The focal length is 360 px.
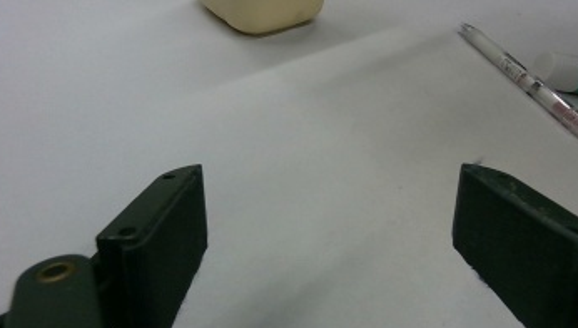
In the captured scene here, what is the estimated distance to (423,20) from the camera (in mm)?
322

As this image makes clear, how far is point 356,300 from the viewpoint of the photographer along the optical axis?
0.456 feet

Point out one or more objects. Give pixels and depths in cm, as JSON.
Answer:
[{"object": "pen", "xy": [533, 86], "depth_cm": 24.9}]

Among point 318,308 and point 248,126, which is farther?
point 248,126

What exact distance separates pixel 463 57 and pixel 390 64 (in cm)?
7.0

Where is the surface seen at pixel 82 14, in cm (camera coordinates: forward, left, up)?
(26.1, 14.7, 10.7)

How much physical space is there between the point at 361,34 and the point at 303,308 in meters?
0.23

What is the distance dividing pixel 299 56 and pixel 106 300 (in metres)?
0.22

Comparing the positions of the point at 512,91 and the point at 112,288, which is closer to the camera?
the point at 112,288

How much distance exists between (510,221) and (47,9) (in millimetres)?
310

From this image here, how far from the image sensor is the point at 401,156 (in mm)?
197

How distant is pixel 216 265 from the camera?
0.14 meters

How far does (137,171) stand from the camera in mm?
170

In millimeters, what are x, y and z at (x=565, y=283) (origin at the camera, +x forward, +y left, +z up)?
(64, -50, -22)

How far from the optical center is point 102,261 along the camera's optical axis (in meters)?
0.07

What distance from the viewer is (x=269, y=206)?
0.17m

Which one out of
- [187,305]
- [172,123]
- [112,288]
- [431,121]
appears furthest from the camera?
[431,121]

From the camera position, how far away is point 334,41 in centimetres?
27.7
